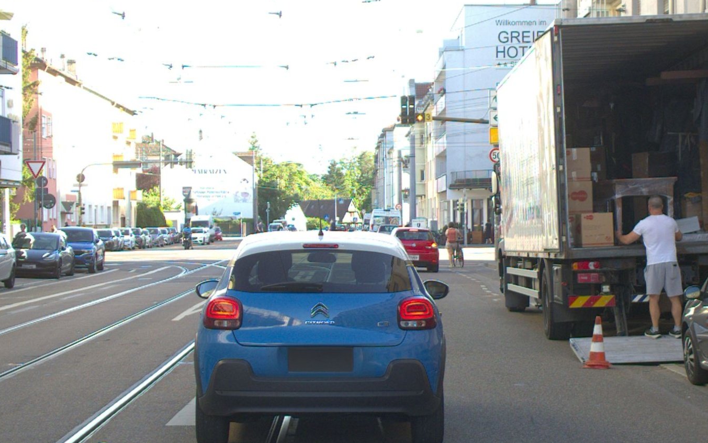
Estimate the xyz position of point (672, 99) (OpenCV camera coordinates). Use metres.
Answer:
(4.53, -1.73, 25.51)

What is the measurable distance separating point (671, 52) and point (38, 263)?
107 feet

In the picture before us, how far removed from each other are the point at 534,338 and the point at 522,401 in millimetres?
8736

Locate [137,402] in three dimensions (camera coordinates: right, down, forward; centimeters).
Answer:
(-188, 156, 1554)

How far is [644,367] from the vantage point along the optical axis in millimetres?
19676

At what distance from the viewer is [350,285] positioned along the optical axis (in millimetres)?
11523

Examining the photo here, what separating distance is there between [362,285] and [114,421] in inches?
133

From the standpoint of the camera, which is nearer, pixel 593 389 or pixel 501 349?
pixel 593 389

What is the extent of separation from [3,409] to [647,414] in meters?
5.33

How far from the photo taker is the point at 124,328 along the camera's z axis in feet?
85.0

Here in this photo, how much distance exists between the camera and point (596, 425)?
13764 millimetres

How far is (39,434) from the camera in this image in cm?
1305

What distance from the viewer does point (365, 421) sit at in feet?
38.7

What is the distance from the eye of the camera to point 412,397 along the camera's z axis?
1135cm

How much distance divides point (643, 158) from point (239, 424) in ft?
57.6

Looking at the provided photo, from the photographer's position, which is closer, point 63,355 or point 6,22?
point 63,355

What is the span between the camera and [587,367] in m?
19.6

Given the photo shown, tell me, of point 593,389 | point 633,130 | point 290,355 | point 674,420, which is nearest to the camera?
point 290,355

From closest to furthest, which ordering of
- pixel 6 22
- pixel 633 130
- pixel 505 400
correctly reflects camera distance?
pixel 505 400 → pixel 633 130 → pixel 6 22

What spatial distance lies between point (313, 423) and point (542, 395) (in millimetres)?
5011

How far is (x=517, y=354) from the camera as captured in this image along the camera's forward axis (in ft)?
70.7

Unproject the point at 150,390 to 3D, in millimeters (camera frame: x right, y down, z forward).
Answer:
(-1878, 1547, 16539)

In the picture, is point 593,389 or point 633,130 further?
point 633,130
